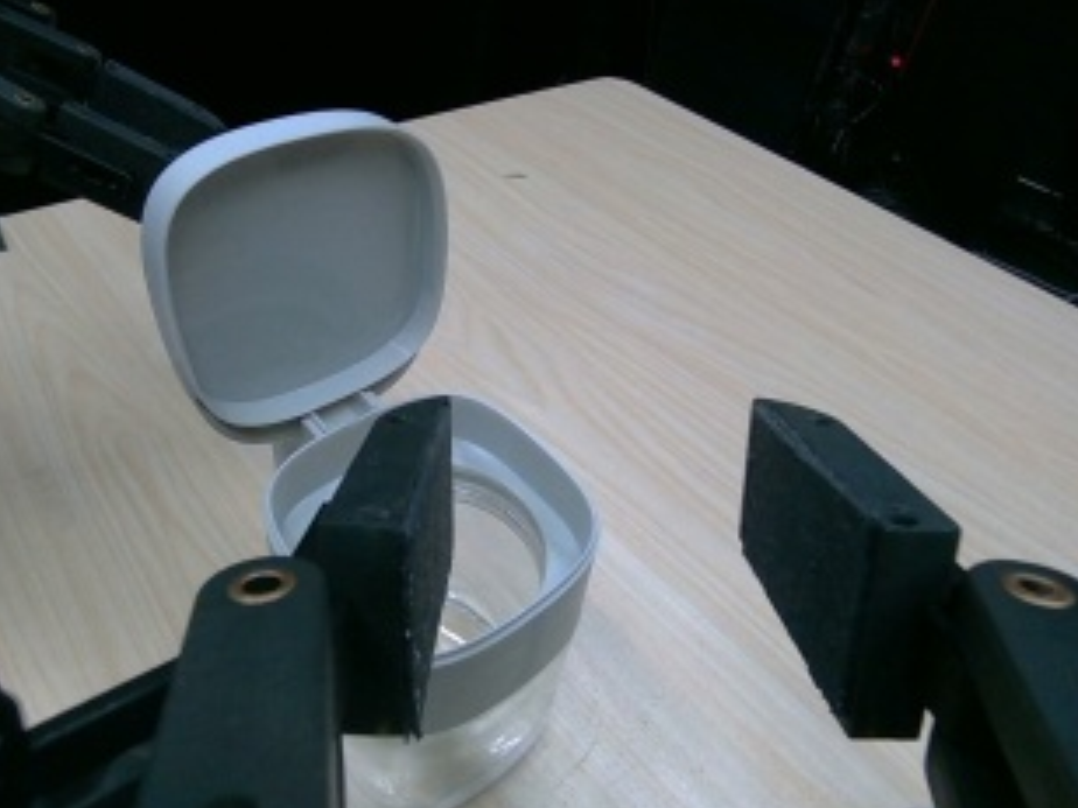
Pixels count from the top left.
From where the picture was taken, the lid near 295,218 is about 18.1 centimeters away.
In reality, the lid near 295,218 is 7.5 centimeters wide.
